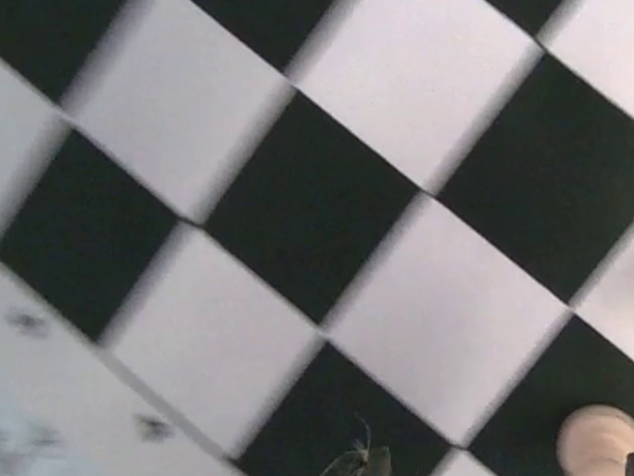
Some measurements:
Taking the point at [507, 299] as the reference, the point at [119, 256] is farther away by 30 mm.
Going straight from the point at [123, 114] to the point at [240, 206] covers 33 mm.
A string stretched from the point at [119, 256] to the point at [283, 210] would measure 39 mm.
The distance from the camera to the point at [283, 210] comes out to 167 mm.
